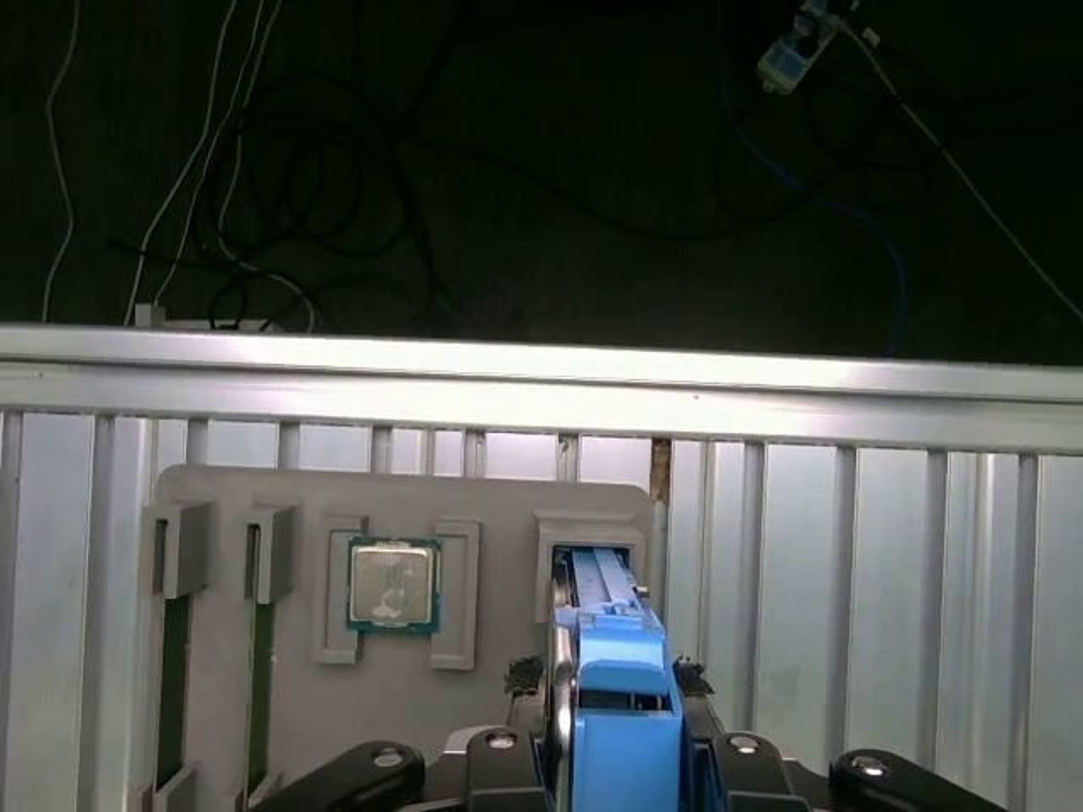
<question>Going by the photo, to move the processor chip to where the disk is, would you go right or left?</question>
<answer>Right.</answer>
<question>Suppose the disk doesn't move. Would the grey tray seen at (256,491) have to travel farther from the camera or closer to the camera to reach it?</question>
<answer>Closer.</answer>
<question>Toward which side of the frame must the grey tray seen at (256,491) be moved to get to the disk? Say left or right.</question>
<answer>Right.</answer>
<question>Would the processor chip turn out narrow enough for fingers spreading to 2 in? True or false?</question>
<answer>True.</answer>
<question>Which is it in the photo: is the disk up or down from the grey tray seen at (256,491)?</question>
<answer>Down.</answer>
<question>To reach the processor chip, which is stationary, would the disk move closer to the camera or farther from the camera?</question>
<answer>Farther.</answer>
